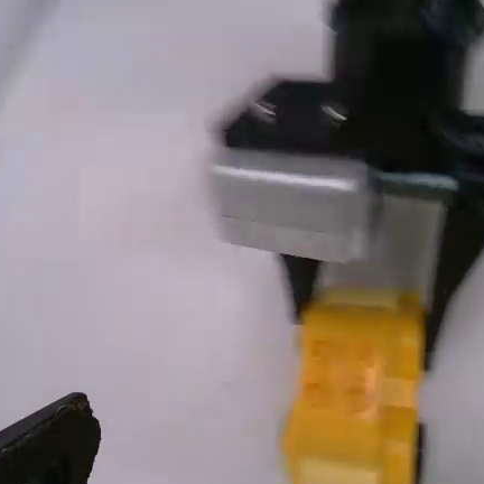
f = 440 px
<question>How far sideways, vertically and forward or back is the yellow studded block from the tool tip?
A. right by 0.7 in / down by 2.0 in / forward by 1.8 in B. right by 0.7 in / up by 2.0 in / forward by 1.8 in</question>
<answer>A</answer>
